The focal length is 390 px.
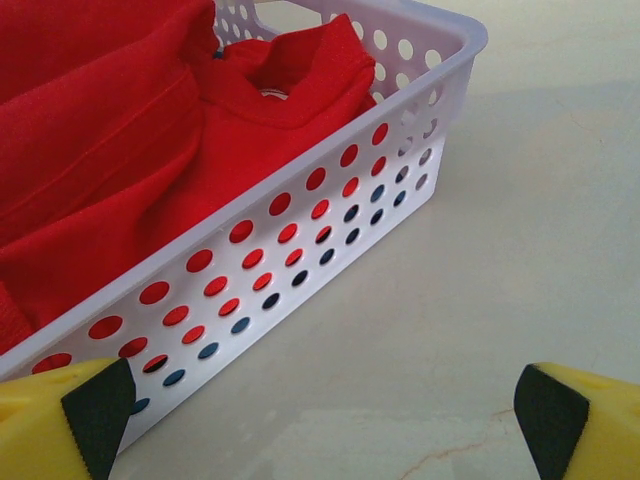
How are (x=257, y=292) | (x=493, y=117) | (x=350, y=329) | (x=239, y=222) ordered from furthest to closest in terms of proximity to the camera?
(x=493, y=117)
(x=350, y=329)
(x=257, y=292)
(x=239, y=222)

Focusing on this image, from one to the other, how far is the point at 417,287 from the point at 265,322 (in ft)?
0.221

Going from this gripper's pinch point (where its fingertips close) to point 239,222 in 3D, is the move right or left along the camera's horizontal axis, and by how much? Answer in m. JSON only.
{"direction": "left", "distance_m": 0.023}

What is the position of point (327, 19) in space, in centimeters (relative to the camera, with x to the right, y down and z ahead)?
(0.5, -10.9, 19.3)

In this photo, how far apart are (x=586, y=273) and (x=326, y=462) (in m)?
0.131

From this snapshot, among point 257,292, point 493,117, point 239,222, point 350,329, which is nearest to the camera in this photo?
point 239,222

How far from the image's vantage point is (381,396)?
0.482 ft

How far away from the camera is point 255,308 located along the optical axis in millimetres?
148

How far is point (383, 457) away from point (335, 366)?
0.036 m

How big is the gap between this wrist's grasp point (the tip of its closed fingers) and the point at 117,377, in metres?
0.047

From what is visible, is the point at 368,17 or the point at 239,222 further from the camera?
the point at 368,17

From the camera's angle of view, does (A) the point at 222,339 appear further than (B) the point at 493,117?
No

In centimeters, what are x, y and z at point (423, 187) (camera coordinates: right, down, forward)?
(5.0, -2.5, 18.7)

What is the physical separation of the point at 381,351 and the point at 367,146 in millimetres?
81

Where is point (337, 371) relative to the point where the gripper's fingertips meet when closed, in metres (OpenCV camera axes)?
(0.006, 0.018, 0.061)

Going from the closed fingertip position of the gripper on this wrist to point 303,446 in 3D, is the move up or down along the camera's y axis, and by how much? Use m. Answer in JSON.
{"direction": "down", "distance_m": 0.040}

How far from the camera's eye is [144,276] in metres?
0.093

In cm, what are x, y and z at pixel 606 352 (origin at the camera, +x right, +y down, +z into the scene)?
(10.8, 4.2, 14.5)

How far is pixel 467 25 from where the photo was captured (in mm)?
145

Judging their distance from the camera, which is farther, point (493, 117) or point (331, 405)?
point (493, 117)

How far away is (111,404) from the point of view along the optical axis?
87mm

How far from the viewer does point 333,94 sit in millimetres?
165

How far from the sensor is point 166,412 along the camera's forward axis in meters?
0.151

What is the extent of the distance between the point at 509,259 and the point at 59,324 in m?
0.168

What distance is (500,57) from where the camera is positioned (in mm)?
272

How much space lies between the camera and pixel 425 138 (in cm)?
15.6

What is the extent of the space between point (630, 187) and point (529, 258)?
0.227 ft
